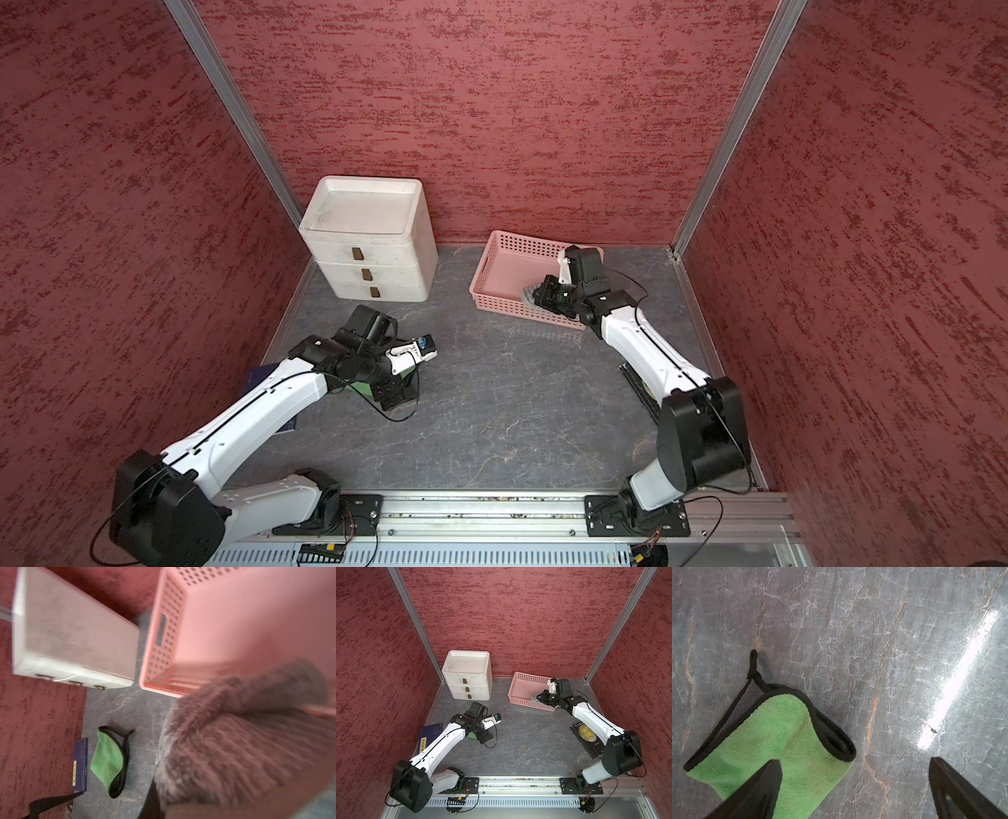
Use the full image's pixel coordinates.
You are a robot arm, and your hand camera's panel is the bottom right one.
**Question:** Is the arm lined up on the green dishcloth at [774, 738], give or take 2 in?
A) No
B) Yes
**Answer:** A)

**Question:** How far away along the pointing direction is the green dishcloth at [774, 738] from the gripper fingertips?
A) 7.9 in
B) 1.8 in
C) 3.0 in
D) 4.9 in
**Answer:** C)

